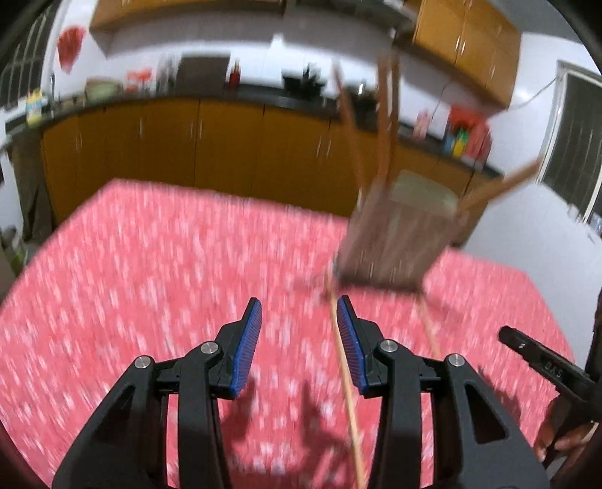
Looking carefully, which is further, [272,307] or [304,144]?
[304,144]

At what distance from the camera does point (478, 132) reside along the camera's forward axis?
1.327 metres

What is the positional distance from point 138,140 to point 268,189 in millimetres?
950

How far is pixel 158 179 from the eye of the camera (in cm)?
129.7

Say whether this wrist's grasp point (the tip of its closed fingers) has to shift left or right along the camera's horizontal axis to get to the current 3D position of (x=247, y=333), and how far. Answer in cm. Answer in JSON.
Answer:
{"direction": "left", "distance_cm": 2.2}

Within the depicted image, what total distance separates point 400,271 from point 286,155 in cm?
116.3

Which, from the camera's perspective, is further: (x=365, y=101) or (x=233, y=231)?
(x=365, y=101)

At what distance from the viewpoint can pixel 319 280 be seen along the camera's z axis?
298 millimetres

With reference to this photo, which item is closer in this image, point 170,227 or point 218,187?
point 170,227

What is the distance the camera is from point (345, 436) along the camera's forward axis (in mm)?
147

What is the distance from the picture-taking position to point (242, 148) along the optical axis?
1.237 m

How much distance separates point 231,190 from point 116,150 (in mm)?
916

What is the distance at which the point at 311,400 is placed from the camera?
172 mm

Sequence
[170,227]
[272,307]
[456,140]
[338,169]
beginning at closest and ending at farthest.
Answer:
[272,307], [170,227], [338,169], [456,140]

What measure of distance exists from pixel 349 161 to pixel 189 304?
130.4 cm

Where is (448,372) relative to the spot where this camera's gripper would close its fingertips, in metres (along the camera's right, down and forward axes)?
(0.050, 0.009, -0.073)

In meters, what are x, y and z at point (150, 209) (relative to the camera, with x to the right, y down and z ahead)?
(-0.248, -0.058, 0.323)

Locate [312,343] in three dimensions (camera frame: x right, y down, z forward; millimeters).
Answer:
(12, 101, 221)

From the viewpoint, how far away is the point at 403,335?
0.250 m

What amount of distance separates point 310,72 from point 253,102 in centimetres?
43.6

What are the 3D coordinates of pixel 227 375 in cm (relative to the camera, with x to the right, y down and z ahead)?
(-2.4, 4.3, 6.5)

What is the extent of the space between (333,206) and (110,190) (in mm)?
1326

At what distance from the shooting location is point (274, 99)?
1.147 meters

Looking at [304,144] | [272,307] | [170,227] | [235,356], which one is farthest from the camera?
[304,144]

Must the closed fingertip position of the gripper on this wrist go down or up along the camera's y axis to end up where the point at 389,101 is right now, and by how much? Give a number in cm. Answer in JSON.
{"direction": "up", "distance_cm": 14.6}

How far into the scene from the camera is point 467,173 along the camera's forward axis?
1357mm

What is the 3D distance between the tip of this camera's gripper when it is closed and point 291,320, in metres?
0.119
